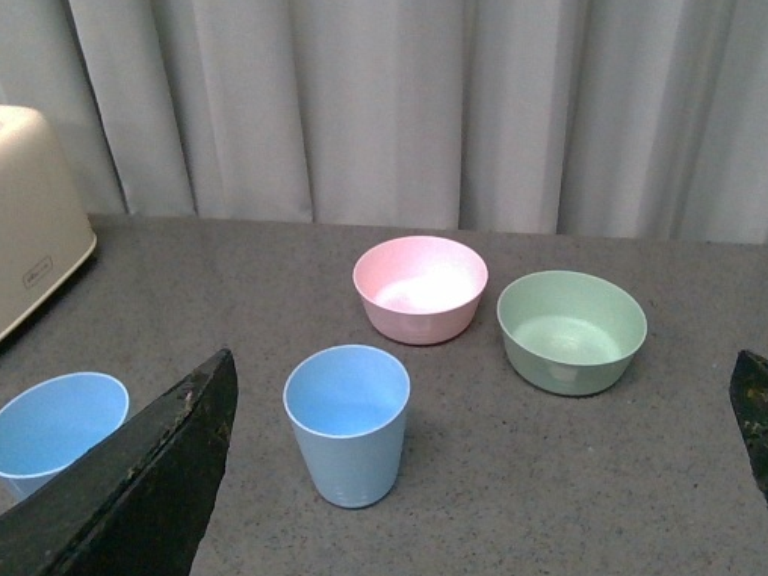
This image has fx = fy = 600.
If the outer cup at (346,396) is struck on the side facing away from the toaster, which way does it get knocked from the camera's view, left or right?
Left

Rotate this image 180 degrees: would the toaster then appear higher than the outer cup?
No

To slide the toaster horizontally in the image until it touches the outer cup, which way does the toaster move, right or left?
Right

